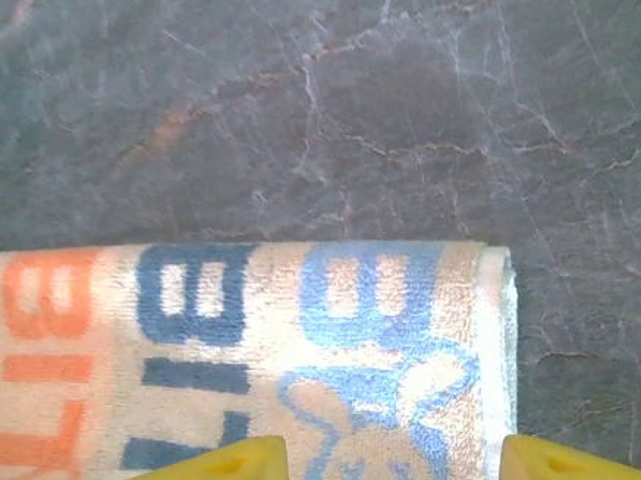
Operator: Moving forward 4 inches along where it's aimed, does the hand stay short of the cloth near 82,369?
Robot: No
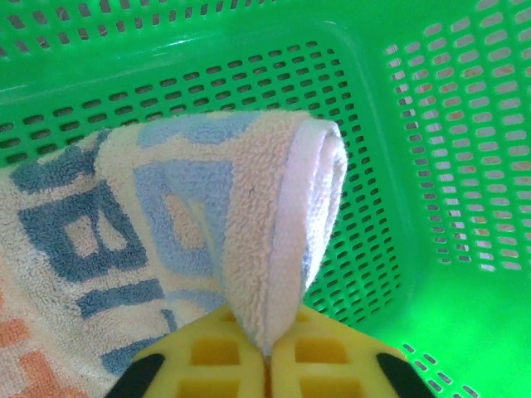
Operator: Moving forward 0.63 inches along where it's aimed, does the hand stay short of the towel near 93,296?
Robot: Yes
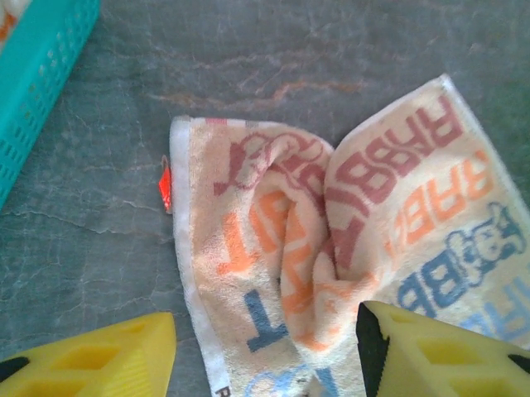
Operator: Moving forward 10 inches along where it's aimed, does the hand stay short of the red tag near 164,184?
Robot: No
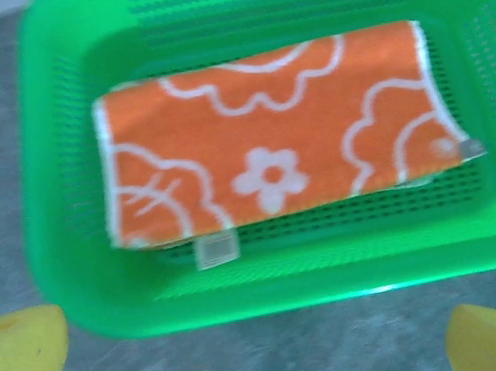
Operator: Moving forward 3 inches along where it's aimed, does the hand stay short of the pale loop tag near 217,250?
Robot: Yes
